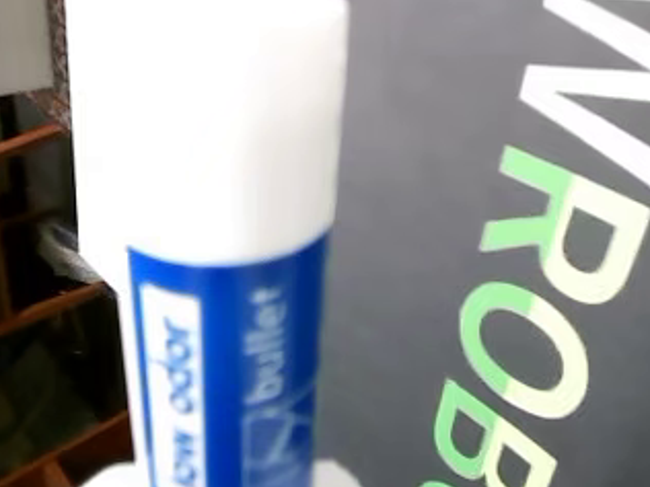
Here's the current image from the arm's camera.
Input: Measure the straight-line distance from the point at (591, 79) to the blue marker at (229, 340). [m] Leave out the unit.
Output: 0.13
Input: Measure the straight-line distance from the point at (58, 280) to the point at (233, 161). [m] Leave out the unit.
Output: 1.92
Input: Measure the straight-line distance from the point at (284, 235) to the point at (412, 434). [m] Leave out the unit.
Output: 0.21
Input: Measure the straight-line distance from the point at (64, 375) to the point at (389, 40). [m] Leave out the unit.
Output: 2.12
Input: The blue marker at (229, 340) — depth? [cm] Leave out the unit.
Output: 7
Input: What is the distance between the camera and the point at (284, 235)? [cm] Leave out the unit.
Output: 7
